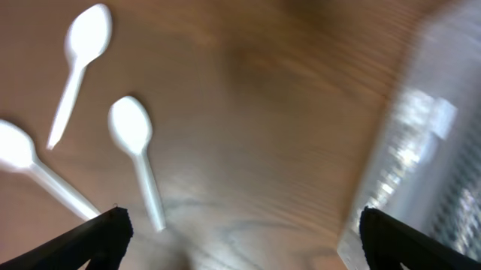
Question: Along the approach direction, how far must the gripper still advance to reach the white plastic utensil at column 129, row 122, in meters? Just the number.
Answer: 0.201

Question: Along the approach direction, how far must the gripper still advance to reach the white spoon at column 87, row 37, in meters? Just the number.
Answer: 0.235

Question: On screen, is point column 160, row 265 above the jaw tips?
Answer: no

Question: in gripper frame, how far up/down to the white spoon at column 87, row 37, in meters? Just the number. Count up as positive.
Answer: 0.050

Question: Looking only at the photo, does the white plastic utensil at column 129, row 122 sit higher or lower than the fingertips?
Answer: higher

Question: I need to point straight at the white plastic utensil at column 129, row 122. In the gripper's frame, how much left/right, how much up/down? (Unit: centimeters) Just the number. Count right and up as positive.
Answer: (-13.7, -4.4)

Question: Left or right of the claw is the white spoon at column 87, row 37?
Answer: left

